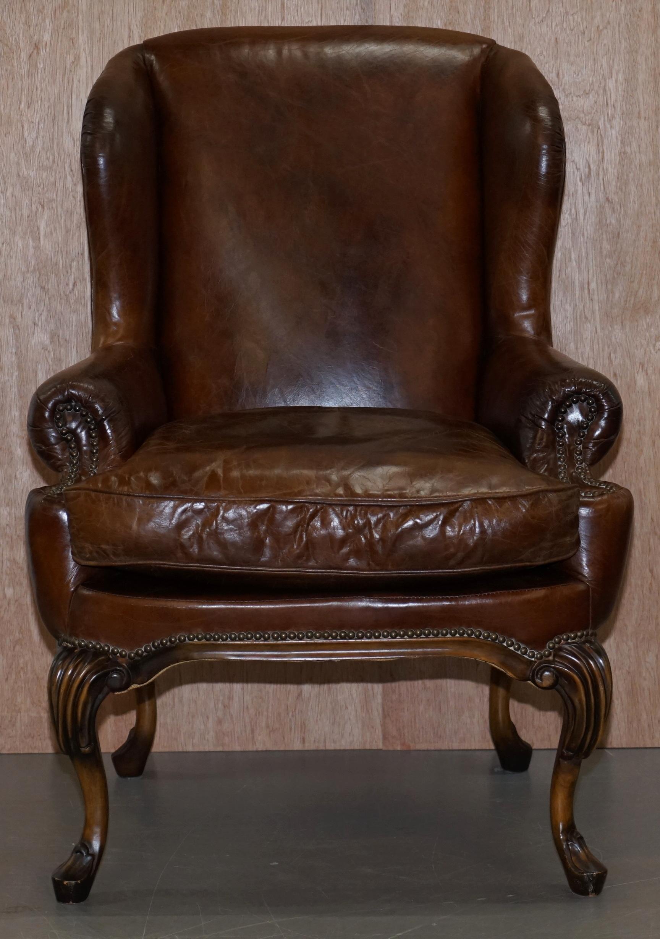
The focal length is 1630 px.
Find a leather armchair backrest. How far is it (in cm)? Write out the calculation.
Position in the image: (312, 214)
Opposite edges: (86, 199), (552, 229)
Apparent size = √((552 − 86)² + (229 − 199)²) = 467 px
Real size ≈ 67.6 cm
Distance from the camera = focal length × real size ÷ apparent size = 1630 × 67.6 ÷ 467 = 235.9 cm
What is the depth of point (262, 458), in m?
1.877
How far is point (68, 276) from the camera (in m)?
2.490
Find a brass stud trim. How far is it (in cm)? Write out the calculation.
Position in the image: (329, 636)
Opposite edges: (58, 640), (595, 632)
Apparent size = √((595 − 58)² + (640 − 632)²) = 537 px
Real size ≈ 61.1 cm
Distance from the camera = focal length × real size ÷ apparent size = 1630 × 61.1 ÷ 537 = 185.5 cm
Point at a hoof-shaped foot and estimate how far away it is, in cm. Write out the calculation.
Position in the image: (581, 866)
Opposite edges: (567, 834), (595, 896)
Apparent size = √((595 − 567)² + (896 − 834)²) = 68 px
Real size ≈ 8.0 cm
Distance from the camera = focal length × real size ÷ apparent size = 1630 × 8.0 ÷ 68 = 191.8 cm
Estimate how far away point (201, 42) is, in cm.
239.3
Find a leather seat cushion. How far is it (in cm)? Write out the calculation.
Position in the image: (324, 497)
Opposite edges: (65, 497), (576, 497)
Apparent size = 576 − 65 = 511 px
Real size ≈ 57.3 cm
Distance from the camera = focal length × real size ÷ apparent size = 1630 × 57.3 ÷ 511 = 182.8 cm
